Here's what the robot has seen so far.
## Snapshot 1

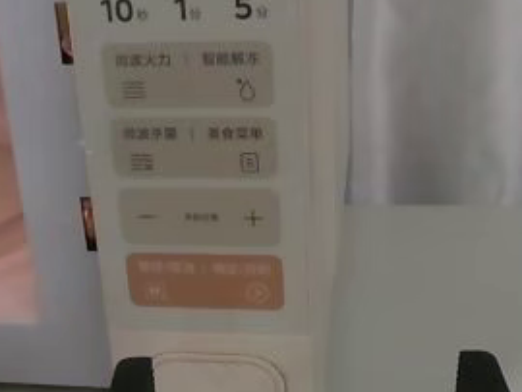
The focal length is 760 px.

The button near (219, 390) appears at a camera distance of 0.307 metres.
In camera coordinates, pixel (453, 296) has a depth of 0.432 metres.
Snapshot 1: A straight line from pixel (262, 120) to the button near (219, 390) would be 0.114 metres long.
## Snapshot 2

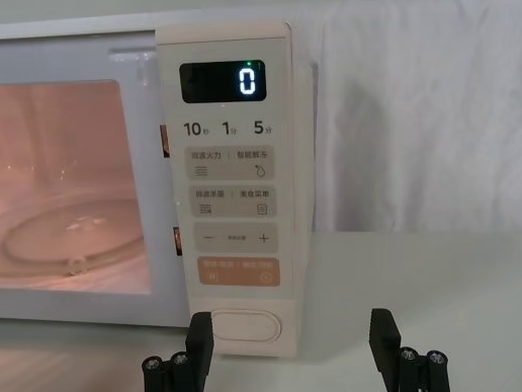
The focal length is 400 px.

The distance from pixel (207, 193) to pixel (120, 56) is 0.100 metres.
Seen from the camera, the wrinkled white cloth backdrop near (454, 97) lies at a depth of 0.543 metres.
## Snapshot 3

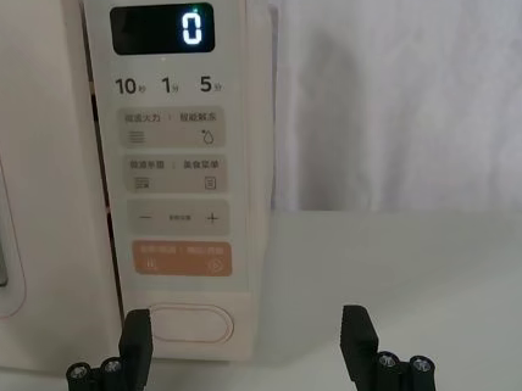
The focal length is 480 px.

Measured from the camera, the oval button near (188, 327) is 0.301 metres away.
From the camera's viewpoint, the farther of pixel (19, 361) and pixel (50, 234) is pixel (19, 361).
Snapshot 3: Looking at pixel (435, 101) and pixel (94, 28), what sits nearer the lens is pixel (94, 28).
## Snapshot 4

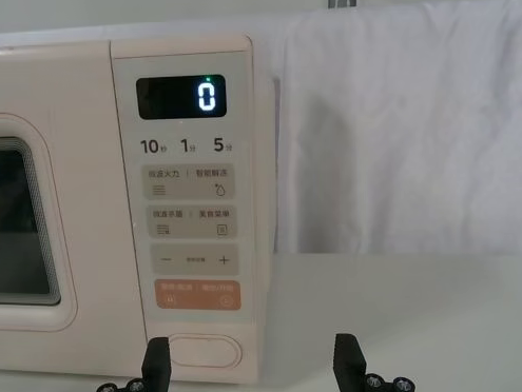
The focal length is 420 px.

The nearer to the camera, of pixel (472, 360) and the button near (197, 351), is the button near (197, 351).
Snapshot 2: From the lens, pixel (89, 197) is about 0.560 metres away.
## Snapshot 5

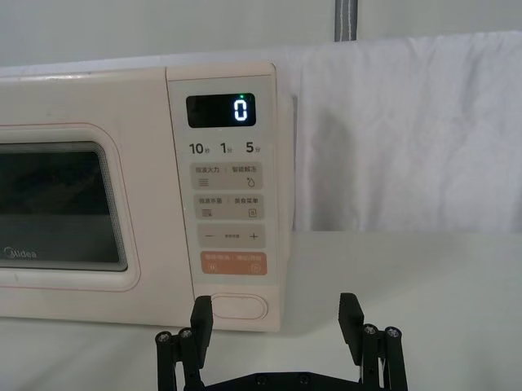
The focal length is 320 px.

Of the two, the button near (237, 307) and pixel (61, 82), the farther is the button near (237, 307).
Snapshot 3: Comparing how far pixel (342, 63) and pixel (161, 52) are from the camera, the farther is pixel (342, 63).
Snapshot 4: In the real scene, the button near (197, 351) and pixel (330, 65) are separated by 0.415 metres, point to point.
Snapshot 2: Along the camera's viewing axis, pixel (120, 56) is 0.243 metres out.
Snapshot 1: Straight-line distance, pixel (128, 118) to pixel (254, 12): 0.058 metres.
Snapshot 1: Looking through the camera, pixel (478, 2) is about 0.565 metres away.
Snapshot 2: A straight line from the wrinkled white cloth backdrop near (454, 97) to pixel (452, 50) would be 0.063 metres long.
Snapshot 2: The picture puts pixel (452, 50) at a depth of 0.525 metres.
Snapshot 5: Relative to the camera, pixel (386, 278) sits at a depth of 0.403 metres.
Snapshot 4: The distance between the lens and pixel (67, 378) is 0.320 metres.
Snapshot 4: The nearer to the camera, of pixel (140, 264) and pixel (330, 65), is pixel (140, 264).
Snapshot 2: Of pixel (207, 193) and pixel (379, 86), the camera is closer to pixel (207, 193).
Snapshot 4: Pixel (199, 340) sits 0.289 metres from the camera.
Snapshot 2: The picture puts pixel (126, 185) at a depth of 0.588 metres.
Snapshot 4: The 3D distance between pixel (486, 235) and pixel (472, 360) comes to 0.315 metres.
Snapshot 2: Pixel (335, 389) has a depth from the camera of 0.292 metres.
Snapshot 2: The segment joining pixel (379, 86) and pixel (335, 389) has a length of 0.411 metres.
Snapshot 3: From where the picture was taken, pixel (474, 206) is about 0.630 metres away.
